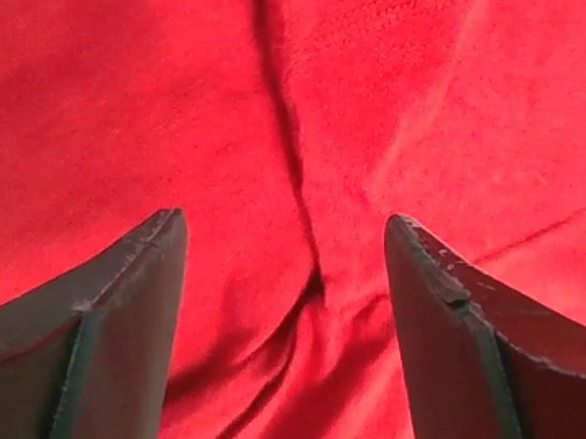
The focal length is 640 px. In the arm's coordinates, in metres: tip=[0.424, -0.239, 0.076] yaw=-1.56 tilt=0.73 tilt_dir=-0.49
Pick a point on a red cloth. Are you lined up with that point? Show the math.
Red cloth: pixel (522, 51)
Going straight down, the gripper lands at: (224, 179)
Offset right in the image ~ 0.105 m
Offset up in the image ~ 0.036 m
Image right, in the arm's axes = (cos(yaw), sin(yaw)) = (cos(-1.56), sin(-1.56)) = (0.011, -1.000)
Image up, in the arm's axes = (-sin(yaw), cos(yaw)) = (1.000, 0.011)
Move = offset right * image right + offset up * image up = 0.105 * (0.011, -1.000) + 0.036 * (1.000, 0.011) = (0.037, -0.105) m
New position = tip + move = (0.424, -0.239) + (0.037, -0.105) = (0.461, -0.344) m
Distance to move = sqrt(0.037**2 + (-0.105)**2) = 0.111 m
Lined up (within 0.02 m)? 0.111 >= 0.02, so no
